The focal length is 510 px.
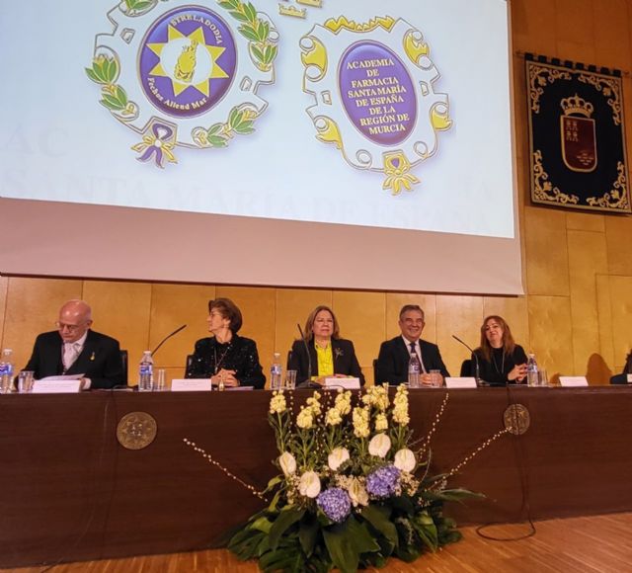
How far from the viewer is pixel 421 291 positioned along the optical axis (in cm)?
366

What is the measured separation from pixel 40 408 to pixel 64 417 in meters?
0.08

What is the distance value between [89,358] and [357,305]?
2.25 meters

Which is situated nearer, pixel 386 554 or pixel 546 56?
pixel 386 554

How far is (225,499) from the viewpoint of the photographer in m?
1.71

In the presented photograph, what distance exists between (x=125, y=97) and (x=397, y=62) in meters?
1.78

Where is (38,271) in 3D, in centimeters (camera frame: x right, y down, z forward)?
(-162, -9, 297)

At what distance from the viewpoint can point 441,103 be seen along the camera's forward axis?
11.7ft

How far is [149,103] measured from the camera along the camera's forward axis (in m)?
3.00

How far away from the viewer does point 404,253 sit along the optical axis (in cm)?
348

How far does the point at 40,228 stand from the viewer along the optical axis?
9.64 feet

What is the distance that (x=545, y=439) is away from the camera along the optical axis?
2.06 m

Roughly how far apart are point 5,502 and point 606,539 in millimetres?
2020

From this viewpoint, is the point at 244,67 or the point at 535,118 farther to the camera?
the point at 535,118

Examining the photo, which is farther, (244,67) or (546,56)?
(546,56)

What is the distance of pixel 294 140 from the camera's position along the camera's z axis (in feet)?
10.5

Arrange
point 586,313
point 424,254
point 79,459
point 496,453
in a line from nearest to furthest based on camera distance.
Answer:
point 79,459, point 496,453, point 424,254, point 586,313

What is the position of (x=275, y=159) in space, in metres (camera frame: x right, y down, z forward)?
(-0.26, -0.79, 3.17)

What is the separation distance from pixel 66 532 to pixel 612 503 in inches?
82.2

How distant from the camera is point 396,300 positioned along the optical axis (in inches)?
169

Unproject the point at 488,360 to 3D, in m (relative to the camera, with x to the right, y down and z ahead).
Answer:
(1.10, 0.47, 3.23)

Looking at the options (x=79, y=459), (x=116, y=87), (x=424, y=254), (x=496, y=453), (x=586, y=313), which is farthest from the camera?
(x=586, y=313)

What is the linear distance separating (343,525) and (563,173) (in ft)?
14.5
